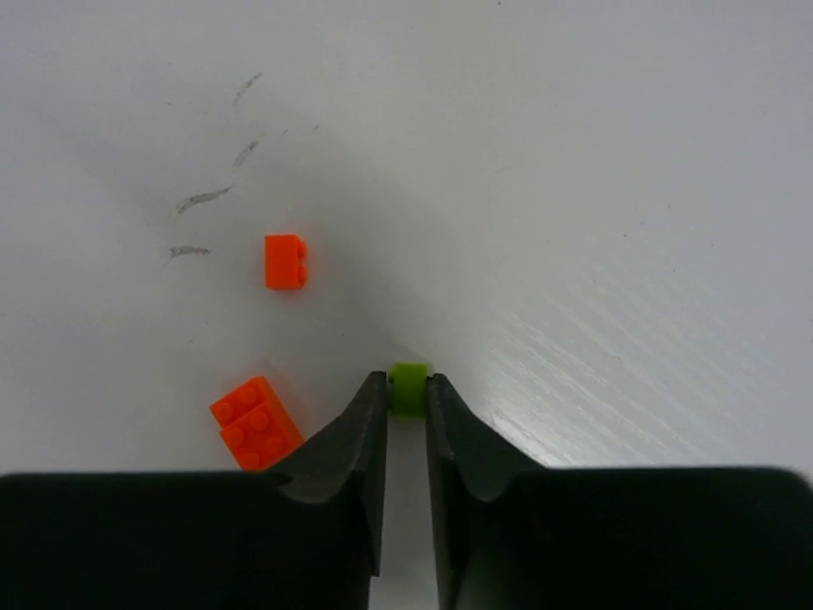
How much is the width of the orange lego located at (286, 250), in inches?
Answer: 0.4 in.
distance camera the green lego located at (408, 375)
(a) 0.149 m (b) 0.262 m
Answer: a
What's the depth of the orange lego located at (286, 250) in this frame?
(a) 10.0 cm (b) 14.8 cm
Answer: b
